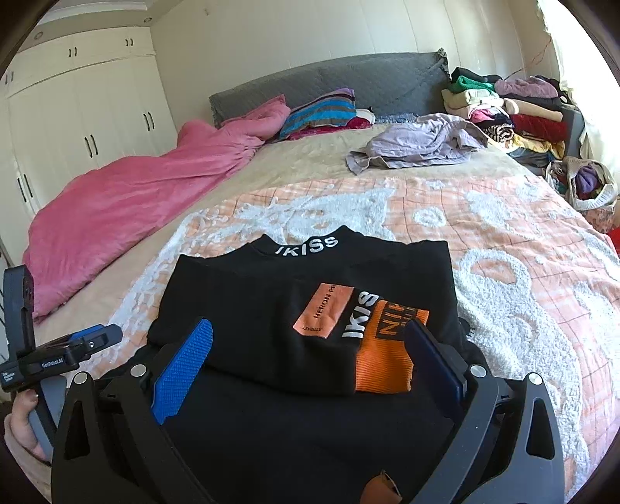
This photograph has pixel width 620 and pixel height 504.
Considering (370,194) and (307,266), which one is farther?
(370,194)

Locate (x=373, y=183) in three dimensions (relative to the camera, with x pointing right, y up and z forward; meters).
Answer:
(0.153, 0.165, 0.526)

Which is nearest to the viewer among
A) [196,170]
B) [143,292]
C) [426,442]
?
[426,442]

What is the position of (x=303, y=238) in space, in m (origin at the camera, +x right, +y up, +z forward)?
(-0.008, 0.027, 0.391)

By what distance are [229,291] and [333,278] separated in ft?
0.426

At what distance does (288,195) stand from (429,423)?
0.524 meters

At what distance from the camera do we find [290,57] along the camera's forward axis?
63.25 inches

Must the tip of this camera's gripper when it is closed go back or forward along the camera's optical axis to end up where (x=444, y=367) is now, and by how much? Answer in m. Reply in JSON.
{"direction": "back", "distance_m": 0.060}

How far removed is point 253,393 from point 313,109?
5.584 feet

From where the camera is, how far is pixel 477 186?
0.417 meters

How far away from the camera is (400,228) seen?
360mm

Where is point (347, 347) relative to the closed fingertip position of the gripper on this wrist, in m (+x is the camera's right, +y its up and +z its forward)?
(0.032, -0.042, 0.060)

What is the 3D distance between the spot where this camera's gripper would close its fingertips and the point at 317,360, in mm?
78

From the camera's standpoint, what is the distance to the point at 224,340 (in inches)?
8.81

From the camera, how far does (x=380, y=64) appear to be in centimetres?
135.7

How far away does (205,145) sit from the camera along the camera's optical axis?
101.6cm

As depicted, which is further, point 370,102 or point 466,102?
point 370,102

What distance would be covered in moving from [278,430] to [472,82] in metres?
1.866

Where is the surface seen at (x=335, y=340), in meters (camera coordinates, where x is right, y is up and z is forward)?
(0.024, -0.077, 0.203)

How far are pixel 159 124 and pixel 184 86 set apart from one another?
520 millimetres

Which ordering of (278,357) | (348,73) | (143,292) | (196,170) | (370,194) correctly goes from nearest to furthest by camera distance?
(278,357) < (143,292) < (370,194) < (196,170) < (348,73)

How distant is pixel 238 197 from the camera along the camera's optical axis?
21.79 inches

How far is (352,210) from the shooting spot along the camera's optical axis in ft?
1.426

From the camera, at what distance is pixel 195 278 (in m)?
0.313

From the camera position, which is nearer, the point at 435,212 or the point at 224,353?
the point at 224,353

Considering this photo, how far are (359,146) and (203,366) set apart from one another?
3.211 ft

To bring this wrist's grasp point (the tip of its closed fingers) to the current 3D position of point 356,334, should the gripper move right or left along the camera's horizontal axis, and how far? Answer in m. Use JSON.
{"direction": "right", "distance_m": 0.042}
